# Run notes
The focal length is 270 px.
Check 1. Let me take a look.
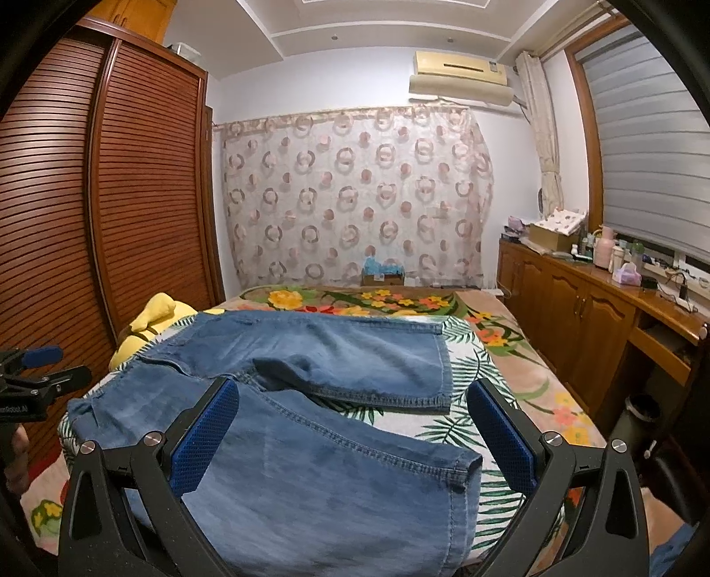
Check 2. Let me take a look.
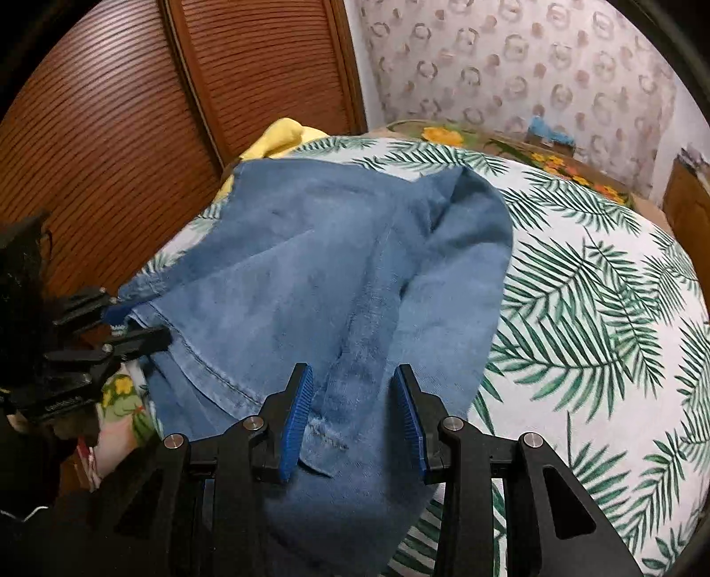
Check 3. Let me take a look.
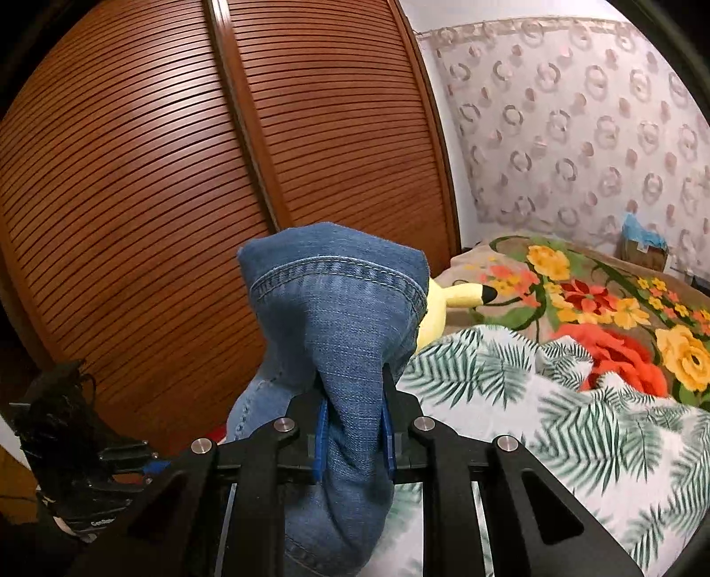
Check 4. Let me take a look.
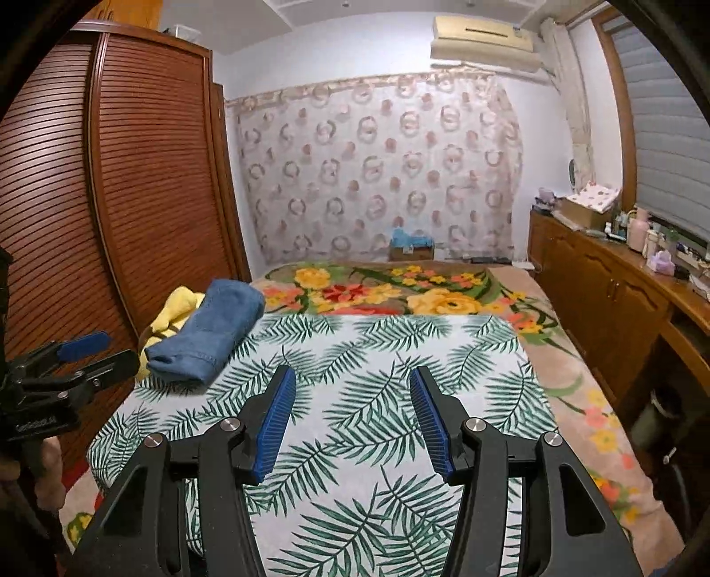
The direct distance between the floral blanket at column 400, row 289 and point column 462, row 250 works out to 113 cm.
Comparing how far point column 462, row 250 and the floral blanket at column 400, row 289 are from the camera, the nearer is the floral blanket at column 400, row 289.
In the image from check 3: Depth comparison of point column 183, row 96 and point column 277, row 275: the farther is point column 183, row 96.
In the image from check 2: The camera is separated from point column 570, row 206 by 27 cm.
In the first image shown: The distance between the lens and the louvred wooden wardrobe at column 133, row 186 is 81 cm.
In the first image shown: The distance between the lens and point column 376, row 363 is 29 cm.
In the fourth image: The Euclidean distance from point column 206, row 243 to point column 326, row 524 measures 124 cm.
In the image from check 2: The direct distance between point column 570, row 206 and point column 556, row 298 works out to 18 cm.
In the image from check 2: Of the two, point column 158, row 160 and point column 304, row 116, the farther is point column 304, row 116.
